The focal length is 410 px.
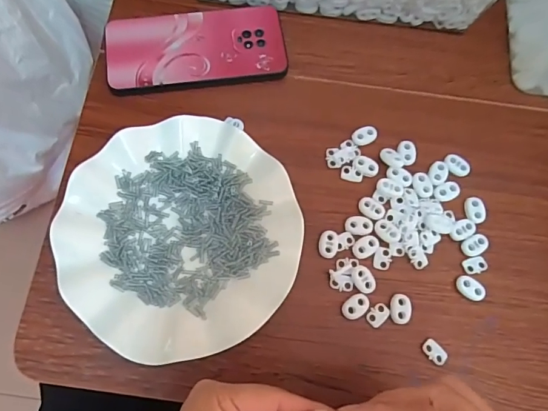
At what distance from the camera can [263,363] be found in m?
0.309

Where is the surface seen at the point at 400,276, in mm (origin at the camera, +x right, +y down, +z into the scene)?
(102, 58, 340)

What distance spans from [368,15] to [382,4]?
1.7cm

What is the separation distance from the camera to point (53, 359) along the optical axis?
29.7 centimetres

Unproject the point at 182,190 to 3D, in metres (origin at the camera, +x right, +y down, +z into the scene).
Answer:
(-0.077, -0.013, 0.336)

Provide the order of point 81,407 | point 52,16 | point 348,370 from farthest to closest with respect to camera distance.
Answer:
point 52,16 → point 81,407 → point 348,370

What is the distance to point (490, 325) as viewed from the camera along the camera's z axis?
1.113 feet

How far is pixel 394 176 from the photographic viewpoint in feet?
1.187

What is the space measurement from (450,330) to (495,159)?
0.159 metres

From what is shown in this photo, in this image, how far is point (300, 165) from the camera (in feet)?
1.191

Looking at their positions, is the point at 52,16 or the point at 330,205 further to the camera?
the point at 52,16

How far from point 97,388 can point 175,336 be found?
0.072 m

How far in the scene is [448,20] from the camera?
1.324 feet

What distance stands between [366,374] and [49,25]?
605 millimetres

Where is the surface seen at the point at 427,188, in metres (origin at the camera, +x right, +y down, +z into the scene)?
(0.131, -0.015, 0.361)

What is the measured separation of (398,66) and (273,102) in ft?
0.414

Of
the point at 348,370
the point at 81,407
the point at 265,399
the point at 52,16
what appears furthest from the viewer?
the point at 52,16

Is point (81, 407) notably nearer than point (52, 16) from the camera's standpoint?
Yes

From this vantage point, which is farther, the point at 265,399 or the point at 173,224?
the point at 173,224

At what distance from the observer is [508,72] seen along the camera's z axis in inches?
16.11

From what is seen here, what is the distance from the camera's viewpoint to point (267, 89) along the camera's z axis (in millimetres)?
385

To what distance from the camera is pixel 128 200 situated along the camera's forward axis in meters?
0.330

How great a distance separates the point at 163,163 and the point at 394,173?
197 mm
